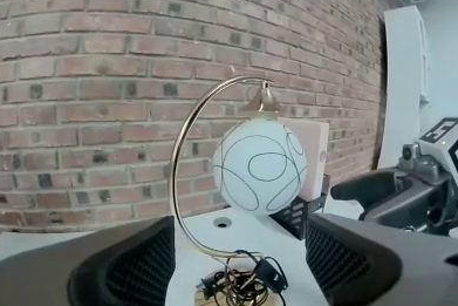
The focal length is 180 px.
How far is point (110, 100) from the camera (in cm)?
39.0
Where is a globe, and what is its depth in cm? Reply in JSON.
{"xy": [259, 167], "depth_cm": 18.9}
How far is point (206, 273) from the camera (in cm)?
33.0
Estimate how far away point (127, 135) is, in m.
0.424
